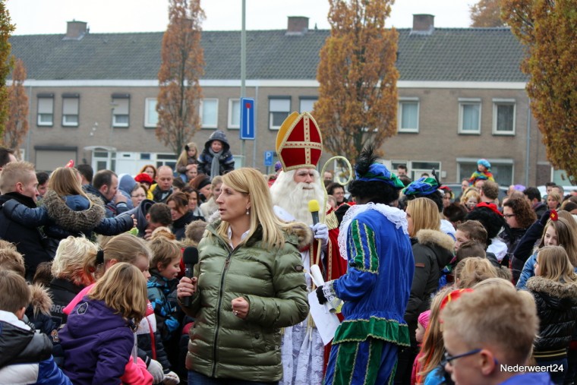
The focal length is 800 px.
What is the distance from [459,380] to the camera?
2750mm

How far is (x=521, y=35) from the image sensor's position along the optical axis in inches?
703

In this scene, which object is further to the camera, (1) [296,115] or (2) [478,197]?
(2) [478,197]

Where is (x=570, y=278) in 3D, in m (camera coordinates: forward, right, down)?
(6.44, 2.26, 0.69)

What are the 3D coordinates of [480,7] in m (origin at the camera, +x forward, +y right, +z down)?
(53.00, 12.68, -12.16)

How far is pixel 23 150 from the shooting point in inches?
1758

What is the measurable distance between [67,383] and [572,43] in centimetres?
1445

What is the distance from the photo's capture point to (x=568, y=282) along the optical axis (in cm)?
636

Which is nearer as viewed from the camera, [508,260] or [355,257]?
[355,257]

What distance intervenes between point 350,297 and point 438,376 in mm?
1635

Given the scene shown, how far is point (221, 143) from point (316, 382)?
24.2 ft

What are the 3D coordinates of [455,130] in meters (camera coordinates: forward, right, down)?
(38.31, 7.94, -2.97)

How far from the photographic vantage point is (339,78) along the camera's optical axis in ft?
99.6

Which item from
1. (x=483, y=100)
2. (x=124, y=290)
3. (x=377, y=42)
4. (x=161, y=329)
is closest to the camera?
(x=124, y=290)

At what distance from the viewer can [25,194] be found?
7121 millimetres

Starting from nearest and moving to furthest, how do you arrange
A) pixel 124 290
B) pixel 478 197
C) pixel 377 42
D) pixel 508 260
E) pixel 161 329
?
pixel 124 290 < pixel 161 329 < pixel 508 260 < pixel 478 197 < pixel 377 42

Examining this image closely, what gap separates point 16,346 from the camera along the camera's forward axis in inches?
170

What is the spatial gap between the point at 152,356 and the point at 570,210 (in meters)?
6.96

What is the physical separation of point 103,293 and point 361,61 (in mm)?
26384

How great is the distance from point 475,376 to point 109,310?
270 centimetres

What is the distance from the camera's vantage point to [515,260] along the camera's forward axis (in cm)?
869

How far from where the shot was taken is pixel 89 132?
4391 cm

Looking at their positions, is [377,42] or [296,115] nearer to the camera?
[296,115]
